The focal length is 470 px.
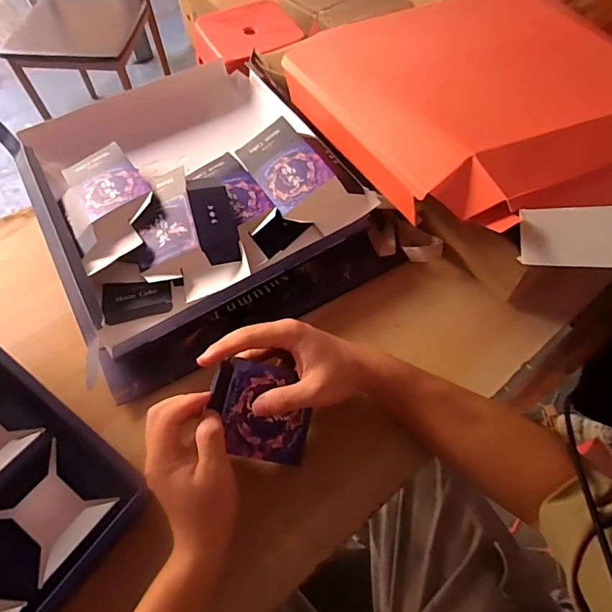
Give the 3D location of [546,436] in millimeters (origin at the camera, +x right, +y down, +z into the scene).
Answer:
(224, 120, 452)

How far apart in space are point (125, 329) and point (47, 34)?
1547 mm

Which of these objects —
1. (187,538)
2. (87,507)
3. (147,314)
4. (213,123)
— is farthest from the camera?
(213,123)

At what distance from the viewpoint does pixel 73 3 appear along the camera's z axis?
162.5 centimetres

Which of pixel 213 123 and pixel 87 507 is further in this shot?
pixel 213 123

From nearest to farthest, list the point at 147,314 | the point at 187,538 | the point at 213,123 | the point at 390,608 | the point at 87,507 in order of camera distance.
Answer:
1. the point at 187,538
2. the point at 87,507
3. the point at 147,314
4. the point at 390,608
5. the point at 213,123

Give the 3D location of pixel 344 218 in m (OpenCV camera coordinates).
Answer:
(0.052, -0.119, 0.626)

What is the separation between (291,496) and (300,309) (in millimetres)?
213

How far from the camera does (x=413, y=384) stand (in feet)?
1.486

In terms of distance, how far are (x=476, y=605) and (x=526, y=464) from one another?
263 millimetres

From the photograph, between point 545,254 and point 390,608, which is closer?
point 545,254

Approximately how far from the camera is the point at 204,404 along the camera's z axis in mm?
432

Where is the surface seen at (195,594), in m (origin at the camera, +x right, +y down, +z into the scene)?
(-0.089, 0.231, 0.396)

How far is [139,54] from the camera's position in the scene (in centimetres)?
201.8

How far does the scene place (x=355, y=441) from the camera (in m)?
0.492

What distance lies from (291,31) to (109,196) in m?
1.104

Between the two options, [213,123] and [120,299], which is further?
[213,123]

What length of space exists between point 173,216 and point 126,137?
9.22 inches

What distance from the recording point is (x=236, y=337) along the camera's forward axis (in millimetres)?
438

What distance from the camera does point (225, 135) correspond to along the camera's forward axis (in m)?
0.711

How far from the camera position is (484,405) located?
1.514 feet

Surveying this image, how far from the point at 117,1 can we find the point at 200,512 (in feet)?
6.173

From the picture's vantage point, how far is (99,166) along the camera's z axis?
2.042 ft
